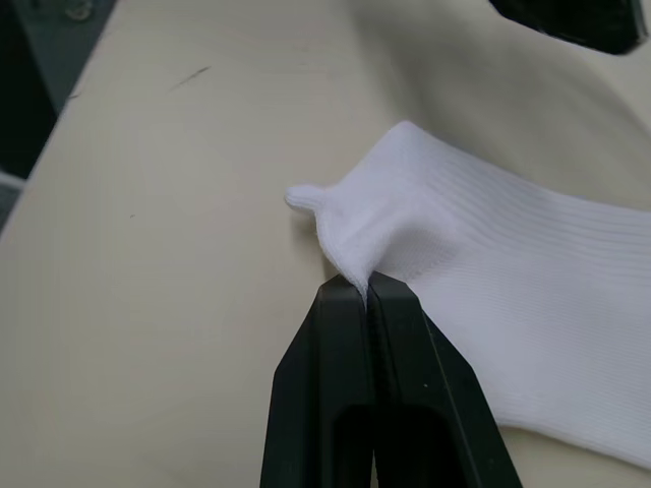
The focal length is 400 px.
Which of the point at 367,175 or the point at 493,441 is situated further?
the point at 367,175

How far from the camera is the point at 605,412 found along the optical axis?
0.091 meters

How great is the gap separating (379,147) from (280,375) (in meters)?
0.085

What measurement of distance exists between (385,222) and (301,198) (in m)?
0.022

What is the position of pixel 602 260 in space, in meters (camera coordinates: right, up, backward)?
(0.087, -0.006, -0.122)

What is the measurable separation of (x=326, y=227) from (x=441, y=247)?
0.115 ft

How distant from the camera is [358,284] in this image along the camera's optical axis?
81 millimetres

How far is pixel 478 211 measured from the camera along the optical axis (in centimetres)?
11.8

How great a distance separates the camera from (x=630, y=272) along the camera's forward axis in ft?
0.390

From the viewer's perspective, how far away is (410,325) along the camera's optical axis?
68mm

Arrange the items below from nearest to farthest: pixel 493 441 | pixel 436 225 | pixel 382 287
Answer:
1. pixel 493 441
2. pixel 382 287
3. pixel 436 225

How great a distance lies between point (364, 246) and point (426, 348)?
3.3 cm

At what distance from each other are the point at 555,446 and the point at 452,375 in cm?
5.2

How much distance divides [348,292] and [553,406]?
0.057 m

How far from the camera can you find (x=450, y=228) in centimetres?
11.3

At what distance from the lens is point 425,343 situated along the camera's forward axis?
0.216 ft

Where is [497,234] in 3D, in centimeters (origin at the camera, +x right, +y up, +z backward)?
(5.2, 0.2, -11.7)

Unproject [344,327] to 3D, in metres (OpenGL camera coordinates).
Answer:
(0.003, -0.015, -0.068)

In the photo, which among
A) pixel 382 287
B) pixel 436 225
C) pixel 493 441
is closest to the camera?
pixel 493 441

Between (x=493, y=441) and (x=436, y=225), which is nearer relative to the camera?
(x=493, y=441)

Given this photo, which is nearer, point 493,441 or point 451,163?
point 493,441

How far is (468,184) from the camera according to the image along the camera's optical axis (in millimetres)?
123

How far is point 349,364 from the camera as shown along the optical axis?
0.203 ft
